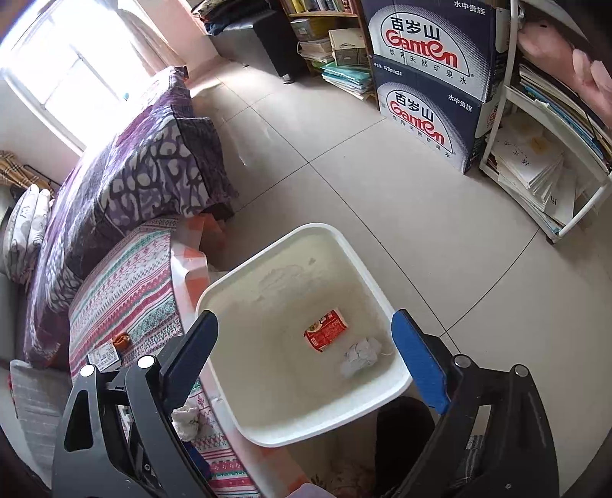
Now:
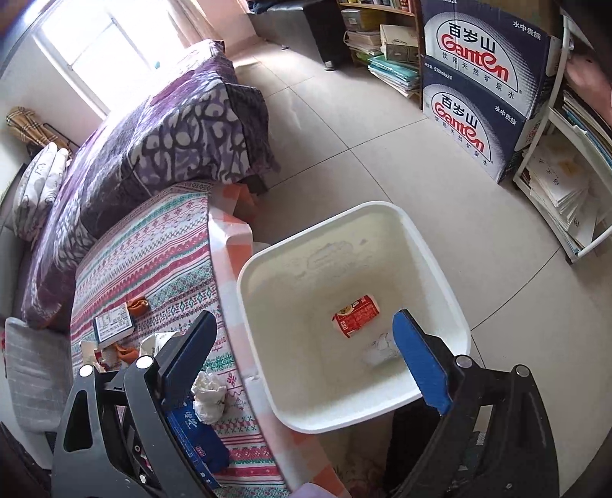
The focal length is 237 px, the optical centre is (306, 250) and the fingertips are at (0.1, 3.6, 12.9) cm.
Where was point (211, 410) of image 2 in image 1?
[186, 429]
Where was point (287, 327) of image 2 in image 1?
[256, 349]
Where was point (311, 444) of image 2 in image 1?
[280, 456]
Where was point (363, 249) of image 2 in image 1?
[313, 268]
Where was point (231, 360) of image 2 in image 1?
[198, 384]
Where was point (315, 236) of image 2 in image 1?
[262, 262]
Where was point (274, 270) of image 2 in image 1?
[230, 299]
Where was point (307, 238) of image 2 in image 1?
[254, 265]
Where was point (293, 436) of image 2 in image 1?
[260, 450]
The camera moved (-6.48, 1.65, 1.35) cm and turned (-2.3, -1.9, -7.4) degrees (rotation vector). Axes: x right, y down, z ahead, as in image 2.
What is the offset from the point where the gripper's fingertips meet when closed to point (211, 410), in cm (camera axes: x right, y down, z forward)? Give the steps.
Match in image 1: (186, 429)
Lens distortion: too large to triangulate
Depth by eye: about 20.7 cm
Right of the camera: about -10.7 cm
Down from the camera: about 18.1 cm
Offset = (right, down, depth) - fingertips = (-10.7, 18.1, 20.7) - (0.1, 3.6, 12.9) = (-10.8, 14.5, 7.8) cm
Between the fingers? no
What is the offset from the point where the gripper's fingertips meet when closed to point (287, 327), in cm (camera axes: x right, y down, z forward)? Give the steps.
Match in image 1: (256, 349)
Lens distortion: too large to triangulate
Depth by eye: about 37.7 cm
Right of the camera: about -3.0 cm
Down from the camera: about 12.8 cm
Offset = (right, down, depth) - fingertips = (-3.0, 12.8, 37.7) - (0.1, 3.6, 12.9) = (-3.1, 9.2, 24.8) cm
Between the fingers? no
